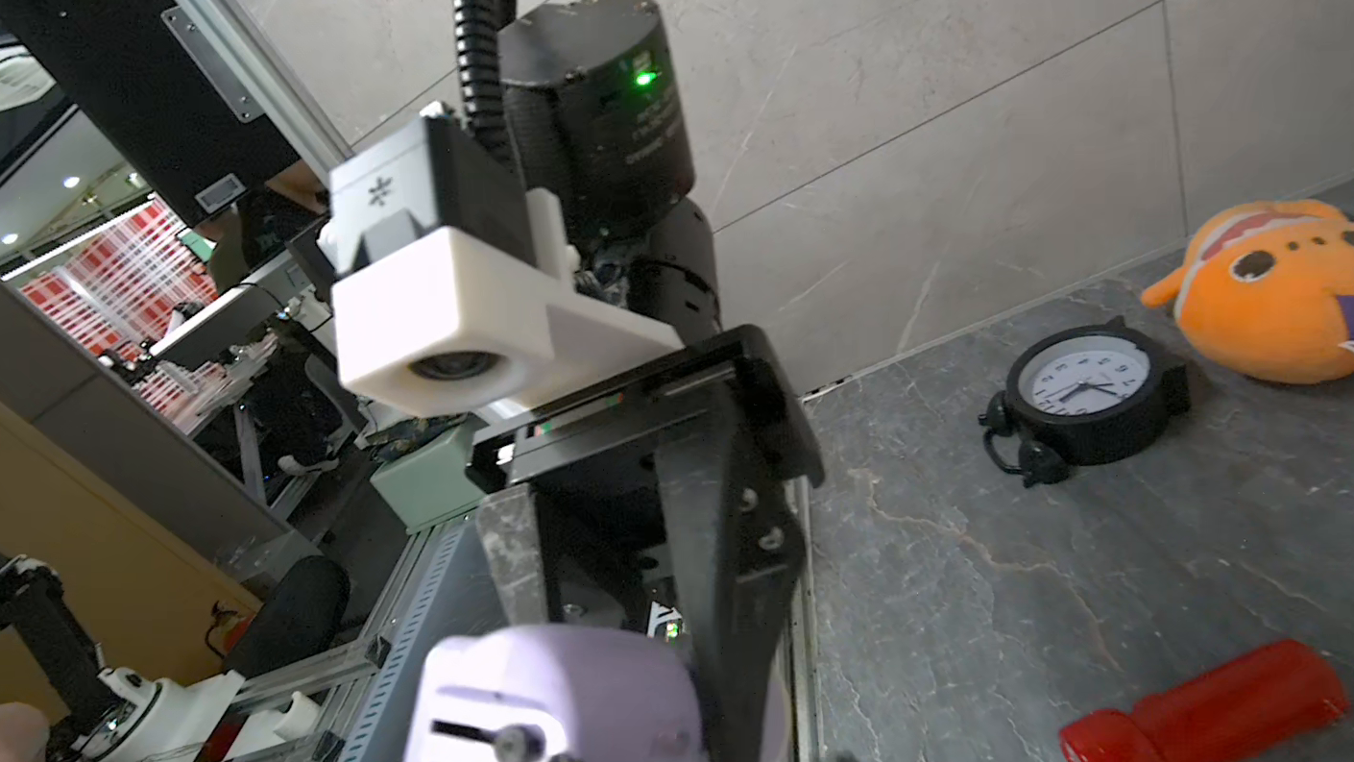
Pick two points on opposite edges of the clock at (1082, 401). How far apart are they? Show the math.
Real span ≈ 10.6 cm
Edges: (1059, 333), (1104, 462)
Span in the image = √((1104 - 1059)² + (462 - 333)²) = 137 px
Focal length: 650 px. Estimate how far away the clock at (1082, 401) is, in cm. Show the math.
Depth = focal length × real span / span in the image = 650 × 10.6 / 137 = 50.3 cm
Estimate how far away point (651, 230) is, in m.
0.235
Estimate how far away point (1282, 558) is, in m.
0.369
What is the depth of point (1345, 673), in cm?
32.2
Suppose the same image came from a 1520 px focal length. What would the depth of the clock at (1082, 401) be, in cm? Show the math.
Depth = focal length × real span / span in the image = 1520 × 10.6 / 137 = 117.6 cm
